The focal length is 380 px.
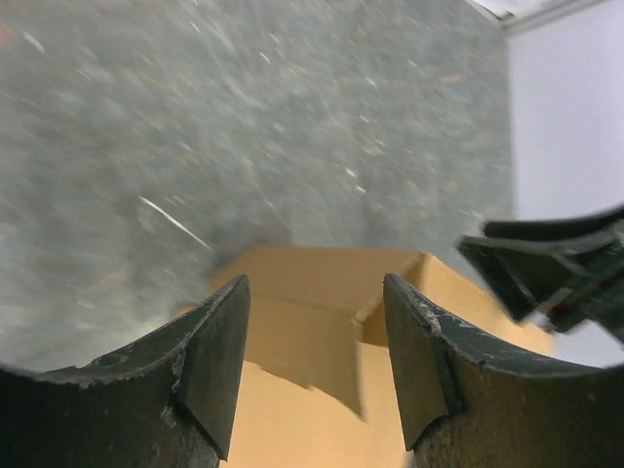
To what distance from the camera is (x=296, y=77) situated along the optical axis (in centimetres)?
40.4

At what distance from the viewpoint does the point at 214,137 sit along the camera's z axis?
0.338 metres

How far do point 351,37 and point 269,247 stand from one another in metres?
0.292

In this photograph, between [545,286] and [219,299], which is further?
[545,286]

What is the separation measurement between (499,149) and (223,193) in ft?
2.056

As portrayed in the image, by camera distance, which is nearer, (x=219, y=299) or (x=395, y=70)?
(x=219, y=299)

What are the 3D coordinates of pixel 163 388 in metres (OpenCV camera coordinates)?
(-0.028, 0.028, 0.067)

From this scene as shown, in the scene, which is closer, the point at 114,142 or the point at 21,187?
the point at 21,187

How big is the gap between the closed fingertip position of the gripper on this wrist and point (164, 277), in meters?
0.197

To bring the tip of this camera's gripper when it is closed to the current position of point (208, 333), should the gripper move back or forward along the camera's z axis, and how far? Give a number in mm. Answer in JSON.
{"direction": "back", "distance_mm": 55}

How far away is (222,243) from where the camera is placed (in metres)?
0.340

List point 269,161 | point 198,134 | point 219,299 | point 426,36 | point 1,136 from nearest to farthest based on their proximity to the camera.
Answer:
point 219,299 → point 1,136 → point 198,134 → point 269,161 → point 426,36

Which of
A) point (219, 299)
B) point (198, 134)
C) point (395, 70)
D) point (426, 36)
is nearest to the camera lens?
point (219, 299)

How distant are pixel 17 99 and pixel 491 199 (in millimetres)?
715

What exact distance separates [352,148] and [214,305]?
14.82 inches

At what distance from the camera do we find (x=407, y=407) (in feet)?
0.364

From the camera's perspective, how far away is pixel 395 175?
51.8 centimetres

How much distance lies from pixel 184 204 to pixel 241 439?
0.217 meters

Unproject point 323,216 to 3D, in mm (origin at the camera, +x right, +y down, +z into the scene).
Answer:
(6, -18, 424)

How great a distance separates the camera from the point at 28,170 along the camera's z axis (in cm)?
24.6

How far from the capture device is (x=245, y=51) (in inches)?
14.24

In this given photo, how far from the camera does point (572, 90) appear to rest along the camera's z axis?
0.750 m

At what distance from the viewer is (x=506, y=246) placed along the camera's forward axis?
0.285 meters

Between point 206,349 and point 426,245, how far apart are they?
509mm

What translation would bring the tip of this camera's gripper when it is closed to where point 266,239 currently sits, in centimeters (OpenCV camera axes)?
(-4.8, -1.3, 22.3)

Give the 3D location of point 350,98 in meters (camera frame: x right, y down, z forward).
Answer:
(0.039, -0.163, 0.461)

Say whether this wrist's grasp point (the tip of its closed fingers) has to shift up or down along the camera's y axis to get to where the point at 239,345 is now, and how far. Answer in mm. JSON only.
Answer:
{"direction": "down", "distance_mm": 18}
